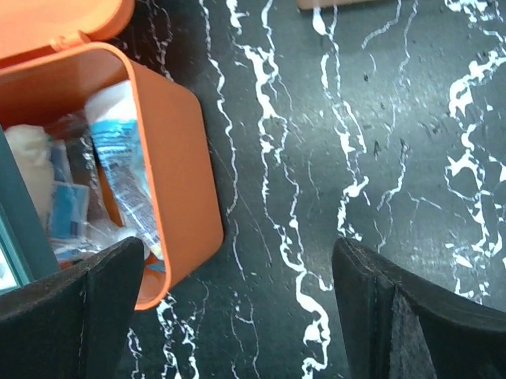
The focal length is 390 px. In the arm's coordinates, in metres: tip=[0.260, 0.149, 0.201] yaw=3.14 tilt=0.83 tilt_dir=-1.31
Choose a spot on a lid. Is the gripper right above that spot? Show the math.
Lid: at (12, 6)
Going straight down, the gripper lands at: (303, 202)
Offset right in the picture ≈ -0.196 m
Offset up in the picture ≈ 0.143 m
Picture right, in the arm's axes = (cos(yaw), sin(yaw)) = (cos(3.14), sin(3.14)) = (-1.000, 0.002)
Picture up, in the arm's axes = (-sin(yaw), cos(yaw)) = (-0.002, -1.000)
Move = offset right · picture right + offset up · picture up = -0.196 · (-1.000, 0.002) + 0.143 · (-0.002, -1.000) = (0.196, -0.143) m
Target = tip + move = (0.260, 0.149) + (0.196, -0.143) = (0.456, 0.006) m
Length of the move = √(0.196² + (-0.143)²) = 0.243 m
Lined up (within 0.02 m)? 0.243 ≥ 0.02, so no
